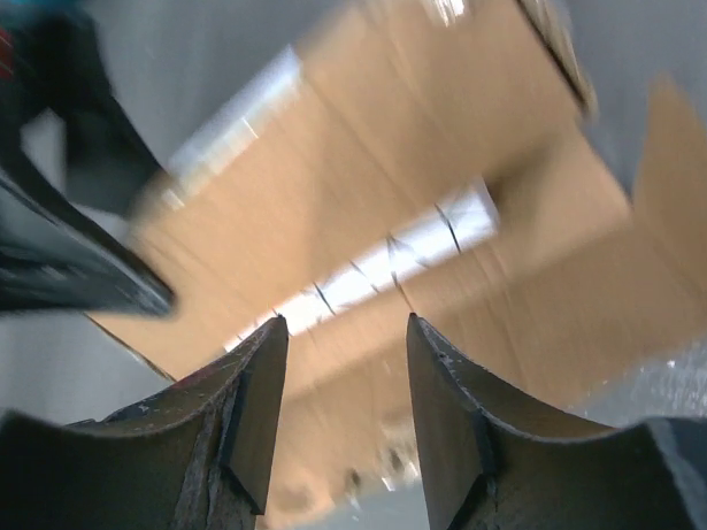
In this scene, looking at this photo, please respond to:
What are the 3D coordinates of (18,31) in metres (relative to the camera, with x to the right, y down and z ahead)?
(-0.137, -0.095, 0.184)

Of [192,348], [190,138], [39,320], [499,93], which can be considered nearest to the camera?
[499,93]

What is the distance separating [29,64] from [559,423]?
0.796 ft

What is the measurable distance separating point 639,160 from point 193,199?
18.7 cm

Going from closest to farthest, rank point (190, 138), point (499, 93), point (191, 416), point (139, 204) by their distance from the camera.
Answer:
point (191, 416), point (499, 93), point (139, 204), point (190, 138)

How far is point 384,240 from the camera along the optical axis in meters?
0.188

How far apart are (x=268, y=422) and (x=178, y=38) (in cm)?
29.2

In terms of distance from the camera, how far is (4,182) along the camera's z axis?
0.501 feet

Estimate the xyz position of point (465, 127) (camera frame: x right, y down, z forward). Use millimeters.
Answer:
(39, -48, 158)

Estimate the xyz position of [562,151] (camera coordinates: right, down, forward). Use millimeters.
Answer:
(94, -51, 199)

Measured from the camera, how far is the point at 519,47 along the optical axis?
0.465 feet

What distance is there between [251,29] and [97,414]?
1.024 feet

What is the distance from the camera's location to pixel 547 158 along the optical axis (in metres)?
0.202

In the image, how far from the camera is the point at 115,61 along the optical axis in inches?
13.40

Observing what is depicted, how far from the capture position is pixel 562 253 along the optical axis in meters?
0.200

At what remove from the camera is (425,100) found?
155 mm

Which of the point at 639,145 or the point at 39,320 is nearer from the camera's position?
the point at 639,145

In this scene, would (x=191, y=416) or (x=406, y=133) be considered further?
(x=406, y=133)

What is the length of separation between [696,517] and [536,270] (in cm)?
18.5

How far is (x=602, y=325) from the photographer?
194mm

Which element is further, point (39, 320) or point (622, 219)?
point (39, 320)

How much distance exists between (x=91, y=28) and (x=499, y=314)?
0.242 metres

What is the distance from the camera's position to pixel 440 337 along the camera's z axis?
0.407 ft
